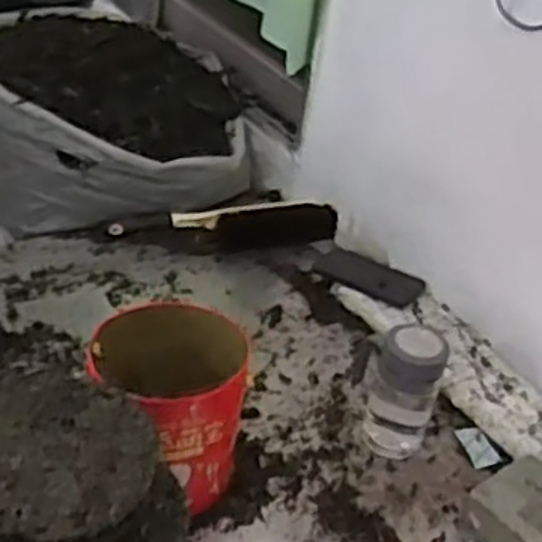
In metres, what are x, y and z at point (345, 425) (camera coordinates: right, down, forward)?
(0.097, 0.203, 1.113)

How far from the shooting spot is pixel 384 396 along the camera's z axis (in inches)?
45.08

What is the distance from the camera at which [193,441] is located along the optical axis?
878mm

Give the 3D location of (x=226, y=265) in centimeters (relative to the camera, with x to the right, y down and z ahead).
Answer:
(-7.2, -0.7, 138.5)

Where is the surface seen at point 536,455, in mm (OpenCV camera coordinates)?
(339, 237, 1085)

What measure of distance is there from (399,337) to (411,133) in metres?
0.412

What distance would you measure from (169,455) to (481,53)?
671 millimetres

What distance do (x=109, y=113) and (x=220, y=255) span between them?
0.296 metres

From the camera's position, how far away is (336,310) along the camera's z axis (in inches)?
51.53

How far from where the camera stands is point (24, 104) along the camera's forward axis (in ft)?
4.442

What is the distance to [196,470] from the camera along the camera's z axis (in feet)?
3.017

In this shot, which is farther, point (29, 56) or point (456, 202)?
point (29, 56)

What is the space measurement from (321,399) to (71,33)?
2.660 feet

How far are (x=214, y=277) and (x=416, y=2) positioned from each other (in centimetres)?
50.5

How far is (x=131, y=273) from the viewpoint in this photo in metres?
1.337

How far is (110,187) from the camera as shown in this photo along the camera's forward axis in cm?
139.7

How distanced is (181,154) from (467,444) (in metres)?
0.655

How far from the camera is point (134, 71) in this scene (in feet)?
4.958

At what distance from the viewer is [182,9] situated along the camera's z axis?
1.893 metres
